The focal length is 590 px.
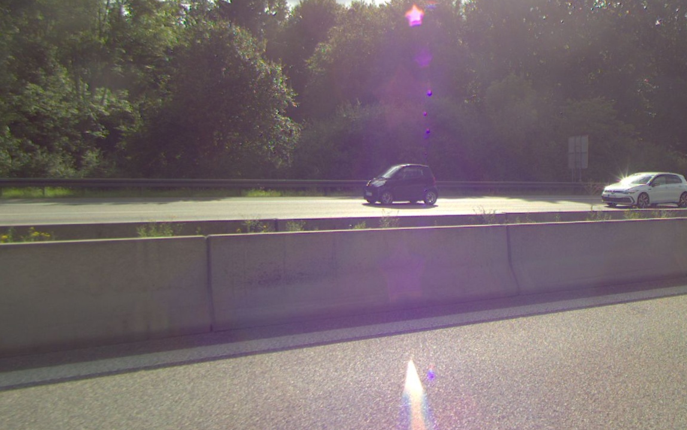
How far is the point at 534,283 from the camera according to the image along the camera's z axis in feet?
23.1

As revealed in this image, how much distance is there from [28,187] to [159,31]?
10.7 metres

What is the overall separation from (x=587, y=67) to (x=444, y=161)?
104 feet

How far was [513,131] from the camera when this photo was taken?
3823 centimetres

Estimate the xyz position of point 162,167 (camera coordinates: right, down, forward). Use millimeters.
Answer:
(-8767, -2330, 30456)

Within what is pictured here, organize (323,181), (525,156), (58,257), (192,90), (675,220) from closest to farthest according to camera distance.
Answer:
(58,257), (675,220), (323,181), (192,90), (525,156)

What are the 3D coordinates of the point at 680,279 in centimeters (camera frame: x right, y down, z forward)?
(461, 87, 764)

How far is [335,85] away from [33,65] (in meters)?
22.4

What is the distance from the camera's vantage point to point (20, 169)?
2819cm

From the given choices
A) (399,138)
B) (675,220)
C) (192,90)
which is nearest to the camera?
(675,220)

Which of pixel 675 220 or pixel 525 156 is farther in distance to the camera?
pixel 525 156

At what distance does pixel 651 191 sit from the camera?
22986 millimetres

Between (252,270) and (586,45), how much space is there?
57188mm

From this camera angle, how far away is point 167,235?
5.60 metres

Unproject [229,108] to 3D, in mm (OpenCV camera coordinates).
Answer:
(-5868, -5342, 31474)

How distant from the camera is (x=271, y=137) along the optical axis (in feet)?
111

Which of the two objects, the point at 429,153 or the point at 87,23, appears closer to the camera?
the point at 87,23

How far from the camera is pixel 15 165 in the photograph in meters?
28.0

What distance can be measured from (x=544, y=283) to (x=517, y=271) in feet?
1.31

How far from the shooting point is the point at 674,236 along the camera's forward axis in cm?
830

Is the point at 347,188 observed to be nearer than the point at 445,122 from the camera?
Yes

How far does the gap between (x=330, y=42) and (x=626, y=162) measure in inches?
955

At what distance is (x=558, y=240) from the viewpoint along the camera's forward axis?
24.3ft
